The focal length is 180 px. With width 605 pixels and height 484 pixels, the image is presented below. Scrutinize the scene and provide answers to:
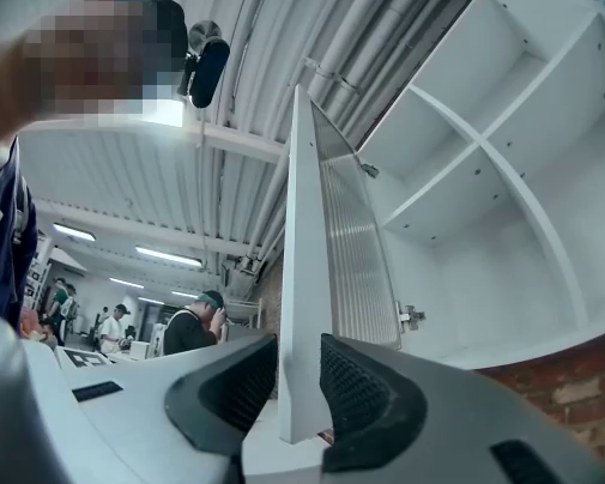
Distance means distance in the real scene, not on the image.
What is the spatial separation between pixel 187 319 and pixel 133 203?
235.3cm

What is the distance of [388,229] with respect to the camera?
0.405m

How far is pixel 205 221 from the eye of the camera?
8.195 feet

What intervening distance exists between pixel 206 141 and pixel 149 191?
1.413 metres

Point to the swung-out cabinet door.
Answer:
[303,233]

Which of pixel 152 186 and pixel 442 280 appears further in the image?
pixel 152 186

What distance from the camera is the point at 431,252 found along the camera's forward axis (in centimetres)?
46.8

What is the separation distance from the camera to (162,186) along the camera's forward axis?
6.205 ft

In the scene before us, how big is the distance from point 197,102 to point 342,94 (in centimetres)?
103.3

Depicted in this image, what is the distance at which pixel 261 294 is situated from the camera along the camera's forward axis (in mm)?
3092

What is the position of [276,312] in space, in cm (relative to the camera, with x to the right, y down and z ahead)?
(-32.5, 87.5, 215.7)

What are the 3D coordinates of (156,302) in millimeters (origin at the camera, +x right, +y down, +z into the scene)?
(-3653, 1532, 3663)

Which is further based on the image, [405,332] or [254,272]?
[254,272]

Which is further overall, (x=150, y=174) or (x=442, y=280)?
(x=150, y=174)

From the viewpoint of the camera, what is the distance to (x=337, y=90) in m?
0.890

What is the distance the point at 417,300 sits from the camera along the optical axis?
344 mm

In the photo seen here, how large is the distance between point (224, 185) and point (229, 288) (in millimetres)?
2859

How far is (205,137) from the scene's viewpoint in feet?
4.111
